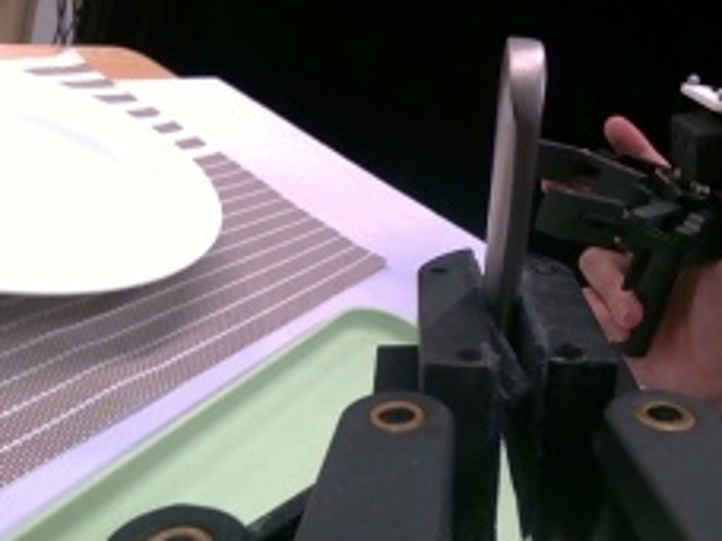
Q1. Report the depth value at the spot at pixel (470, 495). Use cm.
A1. Roughly 8.1 cm.

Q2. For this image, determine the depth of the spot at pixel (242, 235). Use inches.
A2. Roughly 17.1 in.

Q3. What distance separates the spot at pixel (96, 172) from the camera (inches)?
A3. Roughly 15.5 in.

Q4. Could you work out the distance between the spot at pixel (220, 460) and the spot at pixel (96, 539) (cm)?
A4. Roughly 5.6 cm.

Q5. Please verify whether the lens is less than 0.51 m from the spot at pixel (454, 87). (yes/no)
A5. No.

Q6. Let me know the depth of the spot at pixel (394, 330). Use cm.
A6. Roughly 39.1 cm.

